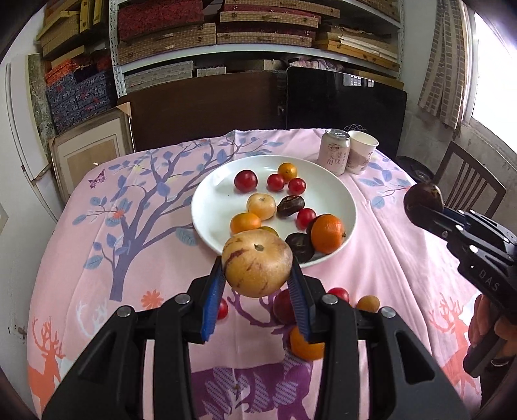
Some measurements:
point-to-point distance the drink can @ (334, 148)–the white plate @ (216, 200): 249 millimeters
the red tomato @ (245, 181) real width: 39 millimeters
